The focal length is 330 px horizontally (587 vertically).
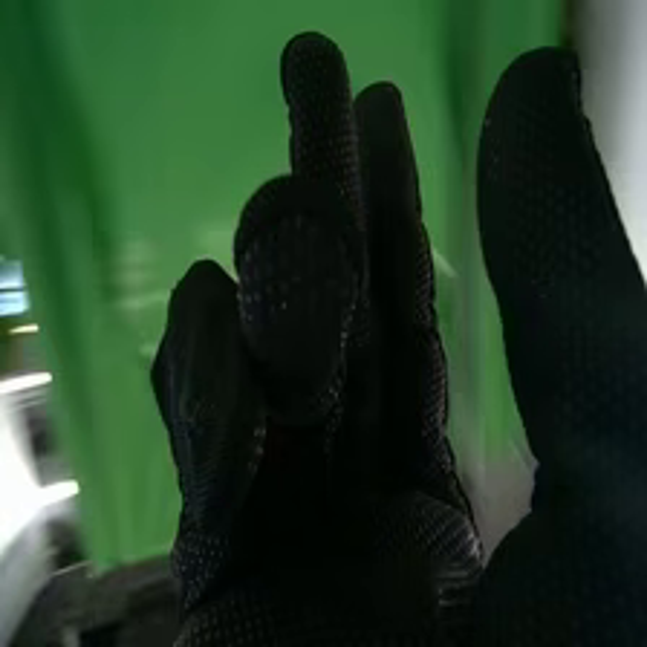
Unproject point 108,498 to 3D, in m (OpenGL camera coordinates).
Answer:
(-0.752, -0.344, -1.115)

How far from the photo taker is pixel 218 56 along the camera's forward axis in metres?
0.990

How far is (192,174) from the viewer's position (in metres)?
1.030

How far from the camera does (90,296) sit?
1003mm

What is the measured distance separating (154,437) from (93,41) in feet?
2.297

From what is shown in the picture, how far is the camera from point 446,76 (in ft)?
3.859

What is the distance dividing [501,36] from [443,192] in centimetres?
35.2

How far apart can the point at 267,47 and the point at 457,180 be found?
0.746 metres

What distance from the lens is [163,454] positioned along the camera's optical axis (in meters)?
1.121

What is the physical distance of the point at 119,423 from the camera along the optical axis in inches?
42.34

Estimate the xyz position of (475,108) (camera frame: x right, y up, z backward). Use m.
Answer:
(0.545, 0.439, -1.189)

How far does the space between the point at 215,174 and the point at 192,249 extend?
15.7cm

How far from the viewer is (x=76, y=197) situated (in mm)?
965

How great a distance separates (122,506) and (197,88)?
840 mm

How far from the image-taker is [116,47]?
93.1cm

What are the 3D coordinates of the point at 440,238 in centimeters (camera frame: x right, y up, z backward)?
(43.9, 18.0, -125.5)

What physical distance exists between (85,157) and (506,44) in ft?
4.586

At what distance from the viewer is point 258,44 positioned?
1.009 metres
